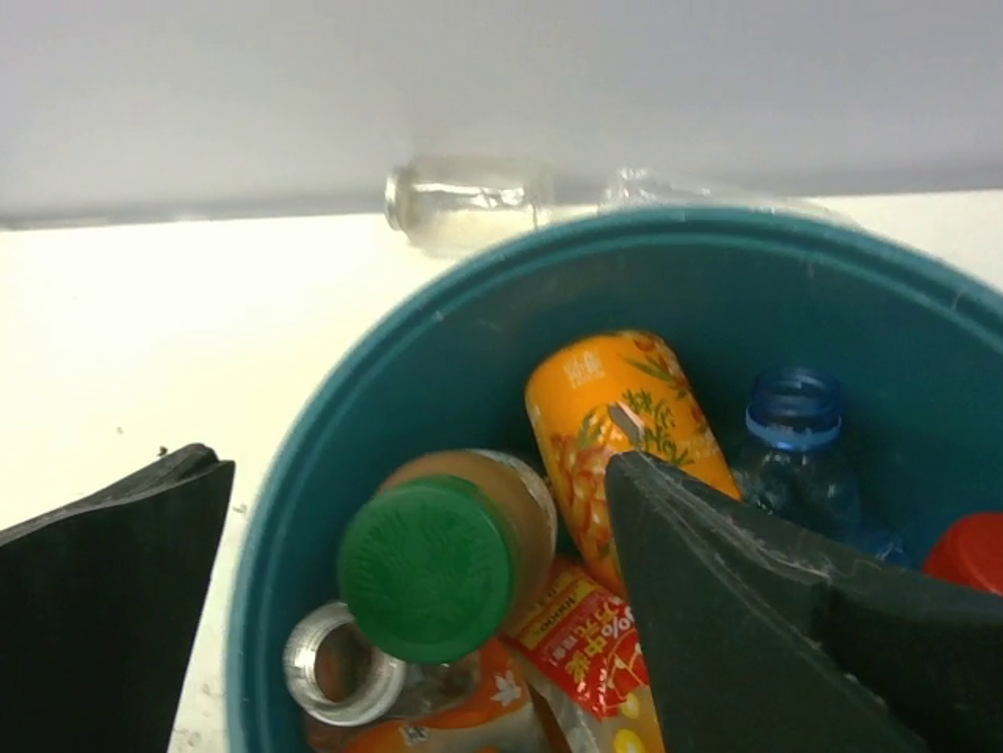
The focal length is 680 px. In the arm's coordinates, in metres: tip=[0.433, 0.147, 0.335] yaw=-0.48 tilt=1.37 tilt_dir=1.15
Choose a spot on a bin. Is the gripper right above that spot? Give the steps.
Bin: pixel (710, 297)
Going straight down, the gripper lands at: (424, 468)
Gap right in the picture ~ 0.080 m
Gap up in the picture ~ 0.080 m
Picture right, in the arm's axes = (cos(yaw), sin(yaw)) = (cos(-0.48), sin(-0.48)) = (0.887, -0.462)
Picture up, in the arm's axes = (-sin(yaw), cos(yaw)) = (0.462, 0.887)
Move = gap right * picture right + gap up * picture up = 0.080 * (0.887, -0.462) + 0.080 * (0.462, 0.887) = (0.108, 0.034) m
Goal = tip + move = (0.433, 0.147) + (0.108, 0.034) = (0.541, 0.181) m
Length of the move = sqrt(0.108**2 + 0.034**2) = 0.113 m
Lined up (within 0.02 m)? 0.113 >= 0.02, so no
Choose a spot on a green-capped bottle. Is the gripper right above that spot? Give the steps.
Green-capped bottle: pixel (434, 565)
Going straight down, the gripper lands at: (424, 468)
Gap right in the picture ~ 0.002 m
Gap up in the picture ~ -0.021 m
Picture right, in the arm's axes = (cos(yaw), sin(yaw)) = (cos(-0.48), sin(-0.48)) = (0.887, -0.462)
Picture up, in the arm's axes = (-sin(yaw), cos(yaw)) = (0.462, 0.887)
Move = gap right * picture right + gap up * picture up = 0.002 * (0.887, -0.462) + (-0.021) * (0.462, 0.887) = (-0.008, -0.020) m
Goal = tip + move = (0.433, 0.147) + (-0.008, -0.020) = (0.425, 0.127) m
Length of the move = sqrt((-0.008)**2 + (-0.020)**2) = 0.022 m
Lined up (within 0.02 m)? 0.022 >= 0.02, so no
